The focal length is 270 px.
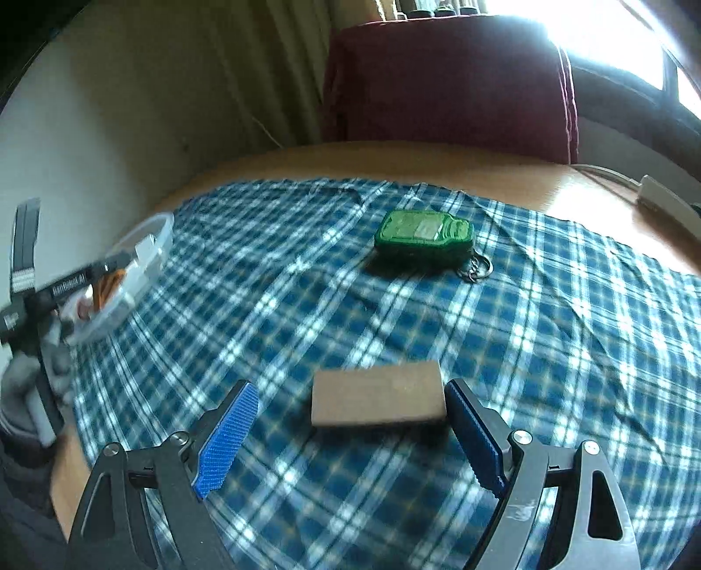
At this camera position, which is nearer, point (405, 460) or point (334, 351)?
point (405, 460)

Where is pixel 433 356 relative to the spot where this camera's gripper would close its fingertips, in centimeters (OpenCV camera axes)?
(4.2, -0.8, 0.9)

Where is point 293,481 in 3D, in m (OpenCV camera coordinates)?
(-0.030, 0.088, 0.111)

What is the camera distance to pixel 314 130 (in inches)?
23.55

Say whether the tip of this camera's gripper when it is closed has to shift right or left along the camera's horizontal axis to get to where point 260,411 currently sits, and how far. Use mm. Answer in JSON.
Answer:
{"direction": "left", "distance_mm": 53}

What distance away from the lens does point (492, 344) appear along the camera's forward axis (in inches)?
5.24

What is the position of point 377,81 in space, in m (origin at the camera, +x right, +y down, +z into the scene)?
(0.043, -0.388, 0.351)

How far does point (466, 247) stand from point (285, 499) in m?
0.184

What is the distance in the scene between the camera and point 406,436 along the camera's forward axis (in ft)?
0.383

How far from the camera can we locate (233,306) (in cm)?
19.4

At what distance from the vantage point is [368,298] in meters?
0.173

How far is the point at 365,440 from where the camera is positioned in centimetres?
11.9

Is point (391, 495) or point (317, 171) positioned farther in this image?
point (317, 171)

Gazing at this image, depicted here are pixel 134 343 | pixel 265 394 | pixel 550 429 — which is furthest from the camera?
pixel 134 343

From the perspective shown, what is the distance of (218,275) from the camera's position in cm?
22.2

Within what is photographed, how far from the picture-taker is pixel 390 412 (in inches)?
4.46

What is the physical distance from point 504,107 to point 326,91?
37.7 cm

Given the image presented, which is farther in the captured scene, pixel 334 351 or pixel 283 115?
pixel 283 115

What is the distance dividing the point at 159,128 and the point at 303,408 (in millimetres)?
788

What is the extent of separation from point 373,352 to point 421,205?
0.148 meters

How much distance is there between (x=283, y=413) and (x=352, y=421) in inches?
1.71

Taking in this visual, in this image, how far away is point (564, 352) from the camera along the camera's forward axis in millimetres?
115

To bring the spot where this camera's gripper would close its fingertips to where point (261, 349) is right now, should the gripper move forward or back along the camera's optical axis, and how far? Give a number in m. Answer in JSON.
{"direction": "forward", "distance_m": 0.035}

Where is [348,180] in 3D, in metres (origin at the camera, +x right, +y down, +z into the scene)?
(-0.005, -0.139, 0.283)

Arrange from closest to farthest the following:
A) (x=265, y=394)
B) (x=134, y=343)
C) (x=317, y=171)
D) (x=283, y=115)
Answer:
(x=265, y=394), (x=134, y=343), (x=317, y=171), (x=283, y=115)

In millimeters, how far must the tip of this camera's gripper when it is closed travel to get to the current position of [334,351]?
29

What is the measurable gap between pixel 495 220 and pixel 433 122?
262mm
